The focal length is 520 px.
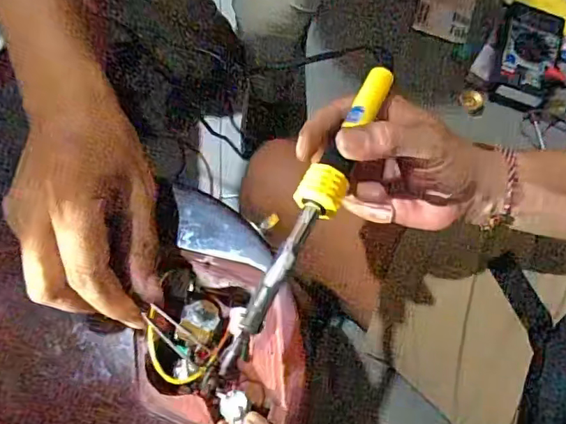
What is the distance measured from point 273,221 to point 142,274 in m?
0.102

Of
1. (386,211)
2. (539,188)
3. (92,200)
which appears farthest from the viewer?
(539,188)

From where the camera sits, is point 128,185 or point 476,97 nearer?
point 128,185

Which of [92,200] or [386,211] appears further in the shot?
[386,211]

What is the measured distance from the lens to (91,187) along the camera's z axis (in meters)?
0.290

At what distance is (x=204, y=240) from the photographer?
1.135ft

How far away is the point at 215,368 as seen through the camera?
330 millimetres

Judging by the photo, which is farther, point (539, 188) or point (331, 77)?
point (331, 77)

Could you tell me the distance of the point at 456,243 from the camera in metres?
0.445

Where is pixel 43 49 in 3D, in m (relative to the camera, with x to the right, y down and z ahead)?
(-0.150, -0.102, 0.334)

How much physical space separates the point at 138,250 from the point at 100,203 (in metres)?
0.036

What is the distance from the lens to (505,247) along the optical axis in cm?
43.6

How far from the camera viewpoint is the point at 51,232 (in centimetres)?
28.2

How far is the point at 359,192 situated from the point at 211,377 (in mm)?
148

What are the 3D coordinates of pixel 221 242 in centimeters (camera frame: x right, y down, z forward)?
(-4.0, 2.0, 34.4)

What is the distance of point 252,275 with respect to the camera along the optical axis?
33.6 centimetres

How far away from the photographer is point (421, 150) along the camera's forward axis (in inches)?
12.01

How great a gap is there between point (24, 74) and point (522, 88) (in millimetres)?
506

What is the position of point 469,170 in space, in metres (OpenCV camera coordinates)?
(0.121, -0.027, 0.332)

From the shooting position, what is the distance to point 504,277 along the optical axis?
0.442m

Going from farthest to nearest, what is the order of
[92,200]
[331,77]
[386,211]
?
[331,77] → [386,211] → [92,200]

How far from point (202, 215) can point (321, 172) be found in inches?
3.84

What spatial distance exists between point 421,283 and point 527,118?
278 millimetres
